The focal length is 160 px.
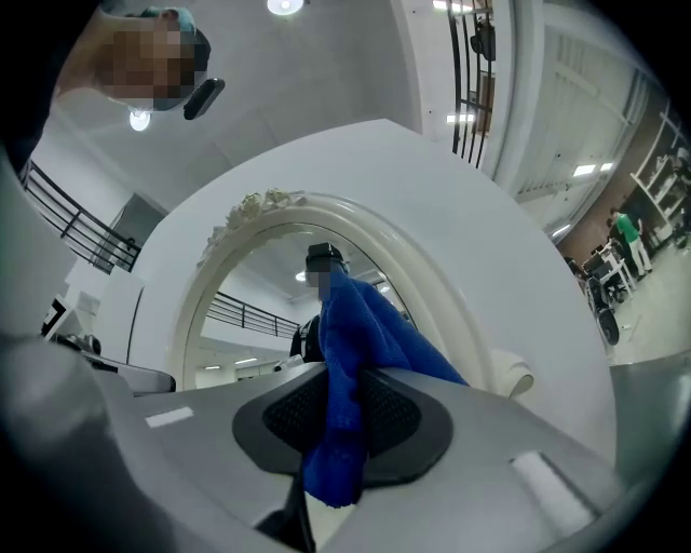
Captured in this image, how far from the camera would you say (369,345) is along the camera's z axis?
99 mm

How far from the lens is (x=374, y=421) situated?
0.083 m

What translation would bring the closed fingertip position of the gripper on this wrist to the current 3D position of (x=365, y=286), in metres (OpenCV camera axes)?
(0.021, -0.049, 0.005)

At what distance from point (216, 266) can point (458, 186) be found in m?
0.498

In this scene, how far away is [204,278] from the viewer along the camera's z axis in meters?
0.292

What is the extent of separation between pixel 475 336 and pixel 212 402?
18.8 cm

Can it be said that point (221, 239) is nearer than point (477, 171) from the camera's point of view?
No

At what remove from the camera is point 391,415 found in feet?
0.228

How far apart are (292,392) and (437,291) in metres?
0.153

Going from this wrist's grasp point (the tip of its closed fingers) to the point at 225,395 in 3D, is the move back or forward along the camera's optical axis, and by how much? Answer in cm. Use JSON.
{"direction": "back", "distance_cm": 5.6}

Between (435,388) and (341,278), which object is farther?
(341,278)

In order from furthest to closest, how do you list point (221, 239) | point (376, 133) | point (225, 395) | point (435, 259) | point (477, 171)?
point (376, 133), point (221, 239), point (477, 171), point (435, 259), point (225, 395)

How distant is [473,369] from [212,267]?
45.8cm

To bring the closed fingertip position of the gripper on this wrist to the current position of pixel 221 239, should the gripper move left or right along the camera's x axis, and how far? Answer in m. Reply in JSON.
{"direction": "left", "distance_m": 0.262}

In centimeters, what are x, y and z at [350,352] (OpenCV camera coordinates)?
(0.3, 4.6, 10.1)

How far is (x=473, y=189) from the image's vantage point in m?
0.211

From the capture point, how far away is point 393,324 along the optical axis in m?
0.104

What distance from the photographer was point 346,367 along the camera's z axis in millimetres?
98

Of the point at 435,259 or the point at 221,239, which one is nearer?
the point at 435,259

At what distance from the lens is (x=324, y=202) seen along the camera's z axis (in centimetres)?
25.0

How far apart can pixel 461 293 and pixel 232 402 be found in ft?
0.617

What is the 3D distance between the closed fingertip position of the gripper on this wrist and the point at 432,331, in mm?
99

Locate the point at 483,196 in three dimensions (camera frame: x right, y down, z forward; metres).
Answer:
(0.222, -0.137, 0.200)

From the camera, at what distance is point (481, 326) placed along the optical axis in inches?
4.84

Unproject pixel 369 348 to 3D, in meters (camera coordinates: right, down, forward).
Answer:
(0.015, 0.043, 0.099)

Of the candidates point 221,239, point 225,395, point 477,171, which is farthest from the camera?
point 221,239

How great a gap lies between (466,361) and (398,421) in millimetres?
99
